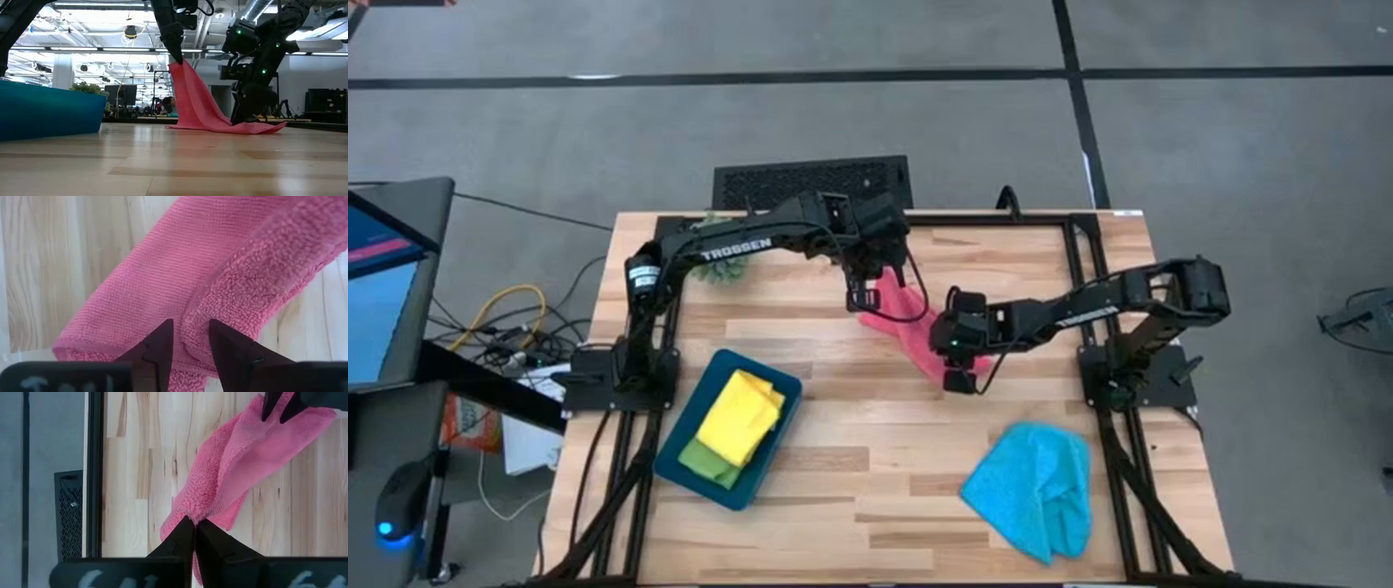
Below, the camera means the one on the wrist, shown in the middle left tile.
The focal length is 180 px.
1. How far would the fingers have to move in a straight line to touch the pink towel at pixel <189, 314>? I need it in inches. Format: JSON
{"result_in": 0.3}
